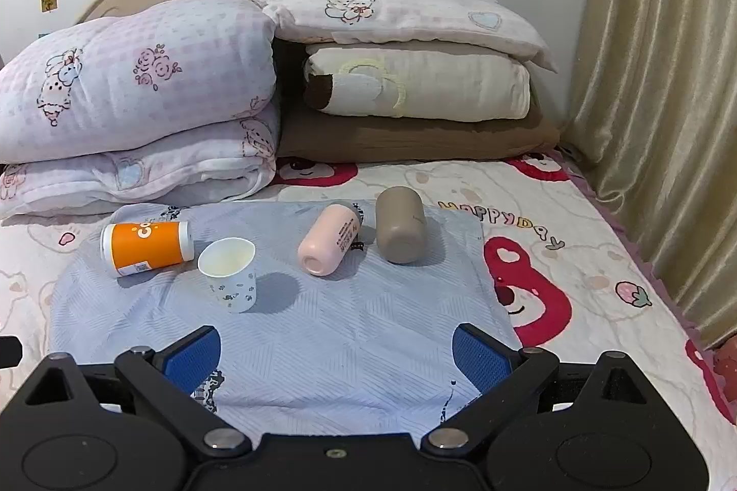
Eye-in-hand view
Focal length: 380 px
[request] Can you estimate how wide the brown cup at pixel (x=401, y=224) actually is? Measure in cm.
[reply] 7.4 centimeters
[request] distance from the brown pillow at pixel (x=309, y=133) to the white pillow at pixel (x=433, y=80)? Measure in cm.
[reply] 27.7 centimeters
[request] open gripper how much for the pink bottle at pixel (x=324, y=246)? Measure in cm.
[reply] 6.0 centimeters
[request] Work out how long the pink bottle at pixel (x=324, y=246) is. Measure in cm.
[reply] 11.6 centimeters
